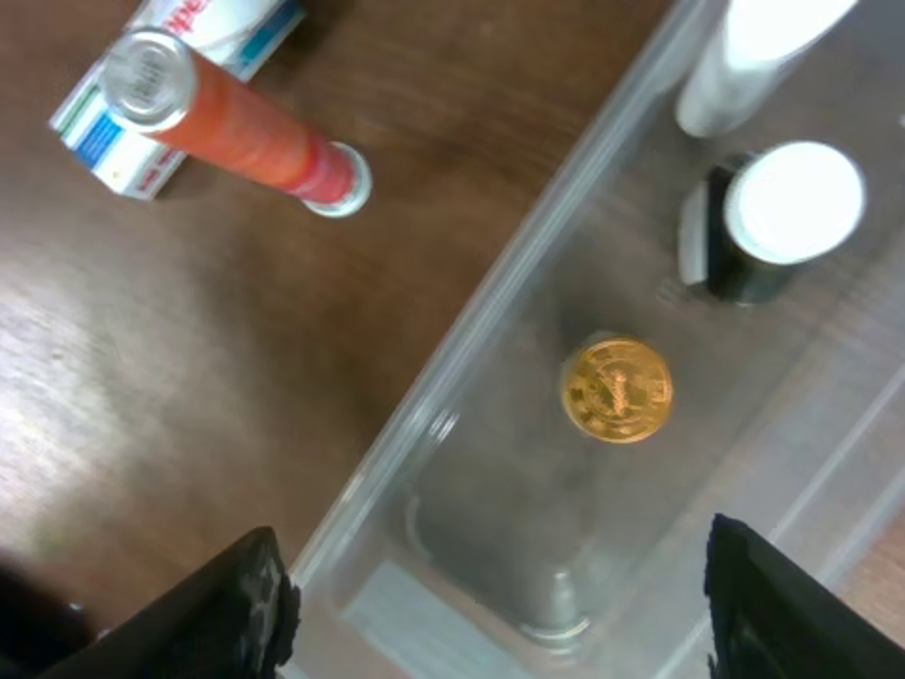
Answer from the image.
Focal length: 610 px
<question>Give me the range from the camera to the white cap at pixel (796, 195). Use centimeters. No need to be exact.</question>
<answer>About 16 centimeters.</answer>
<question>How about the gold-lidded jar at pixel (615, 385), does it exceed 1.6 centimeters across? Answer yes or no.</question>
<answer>Yes.</answer>
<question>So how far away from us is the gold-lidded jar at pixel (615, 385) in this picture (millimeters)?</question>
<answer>About 224 millimeters.</answer>
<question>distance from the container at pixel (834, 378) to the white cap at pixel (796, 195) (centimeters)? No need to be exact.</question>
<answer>About 14 centimeters.</answer>
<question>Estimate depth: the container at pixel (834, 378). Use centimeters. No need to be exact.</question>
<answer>About 27 centimeters.</answer>
